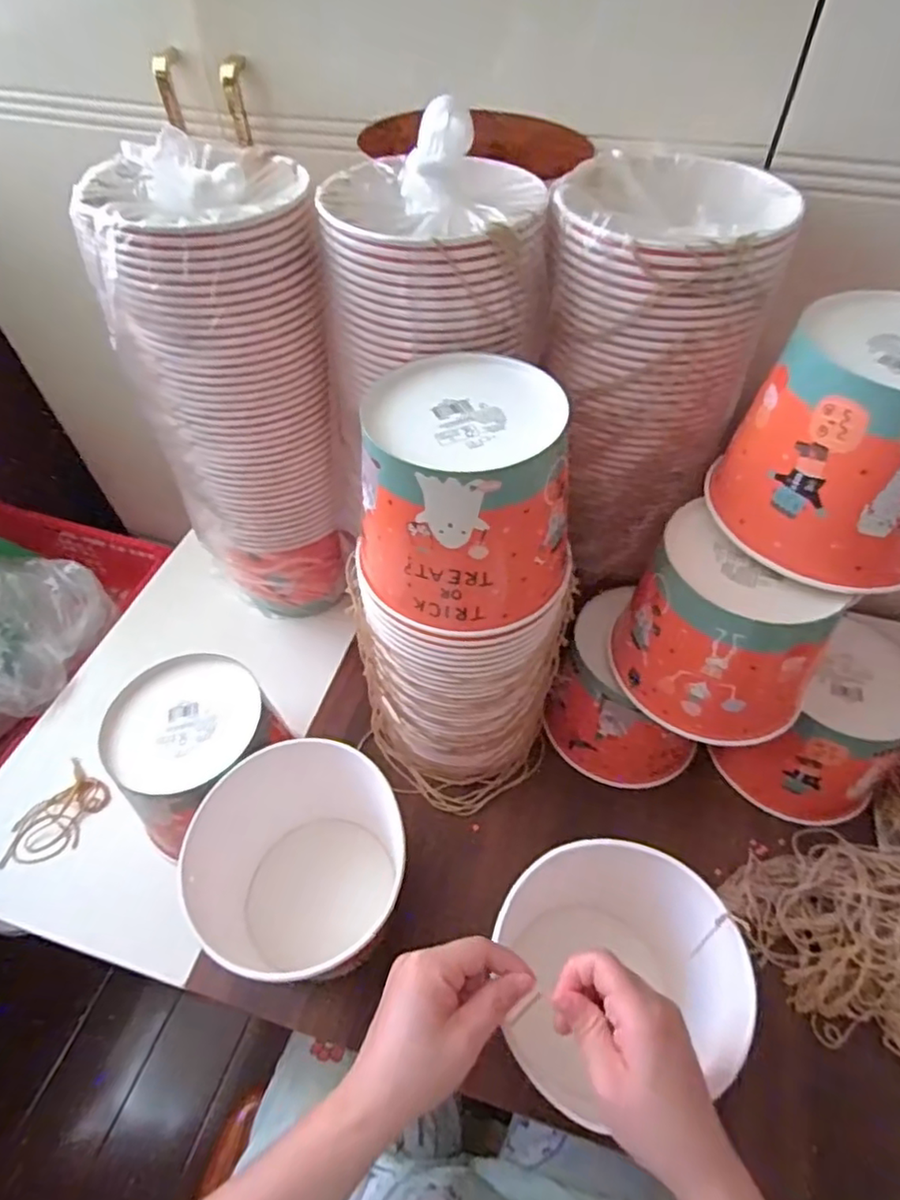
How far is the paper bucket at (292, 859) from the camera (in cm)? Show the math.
Opposite edges: (293, 739), (293, 983)
Real span ≈ 19.6 cm
Apparent span = 983 - 739 = 244 px
Focal length ≈ 620 px
Depth = focal length × real span / apparent span = 620 × 19.6 / 244 = 49.8 cm
